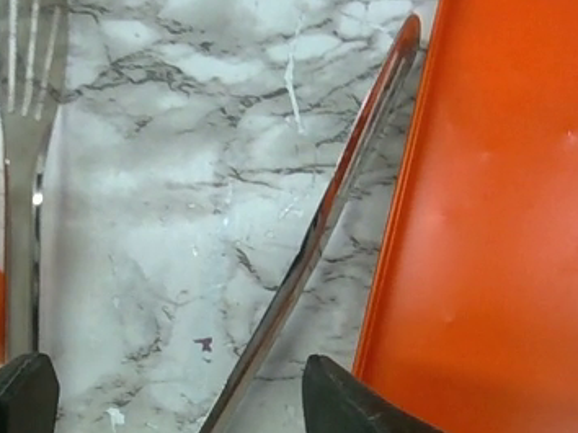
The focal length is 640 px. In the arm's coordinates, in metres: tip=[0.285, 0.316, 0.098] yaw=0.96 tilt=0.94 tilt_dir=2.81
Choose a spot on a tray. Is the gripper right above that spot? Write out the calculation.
Tray: pixel (541, 325)
Spot straight below the gripper: (260, 351)
Offset right in the image ≈ 0.086 m
Offset up in the image ≈ 0.008 m
Image right, in the arm's axes = (cos(yaw), sin(yaw)) = (cos(0.96), sin(0.96)) = (0.574, 0.819)
Image up, in the arm's axes = (-sin(yaw), cos(yaw)) = (-0.819, 0.574)
Move = offset right × image right + offset up × image up = 0.086 × (0.574, 0.819) + 0.008 × (-0.819, 0.574) = (0.043, 0.075) m
Target = tip + move = (0.285, 0.316) + (0.043, 0.075) = (0.328, 0.391) m
Distance to move = √(0.043² + 0.075²) = 0.086 m
Lined up (within 0.02 m)? 0.086 ≥ 0.02, so no
